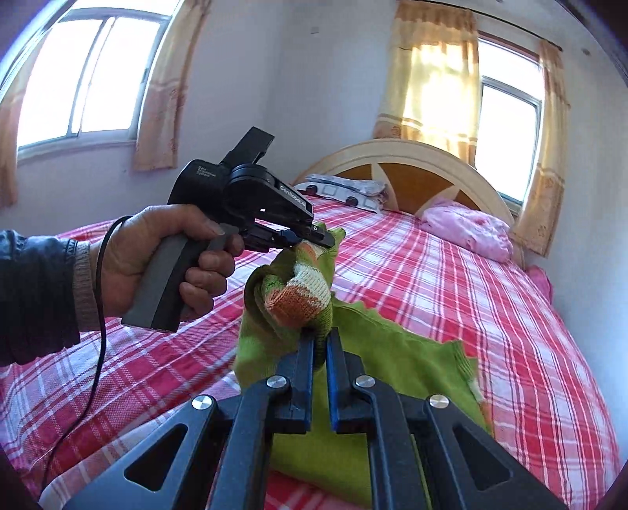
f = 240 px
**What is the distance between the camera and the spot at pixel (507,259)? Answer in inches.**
About 37.6 inches.

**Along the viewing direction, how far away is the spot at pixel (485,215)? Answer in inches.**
About 43.7 inches.

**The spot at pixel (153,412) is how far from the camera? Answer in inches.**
About 6.2 inches.

